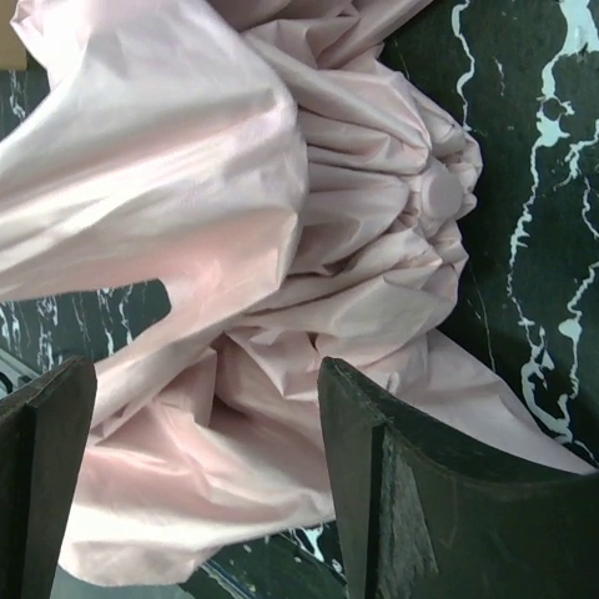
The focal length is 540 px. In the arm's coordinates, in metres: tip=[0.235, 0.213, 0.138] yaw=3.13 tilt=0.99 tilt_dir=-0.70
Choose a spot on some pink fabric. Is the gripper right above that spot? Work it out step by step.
Pink fabric: pixel (159, 180)
Where the gripper would land: (331, 323)
Gap right in the image ≈ -0.009 m
Gap up in the image ≈ 0.051 m
Image right, in the arm's axes = (cos(yaw), sin(yaw)) = (cos(3.13), sin(3.13)) = (-1.000, 0.012)
Image up, in the arm's axes = (-sin(yaw), cos(yaw)) = (-0.012, -1.000)
Move = gap right · image right + gap up · image up = -0.009 · (-1.000, 0.012) + 0.051 · (-0.012, -1.000) = (0.008, -0.051) m
New position = tip + move = (0.235, 0.213) + (0.008, -0.051) = (0.243, 0.162) m
Distance to move = √(0.008² + (-0.051)²) = 0.052 m
Lined up (within 0.02 m)? 0.052 ≥ 0.02, so no
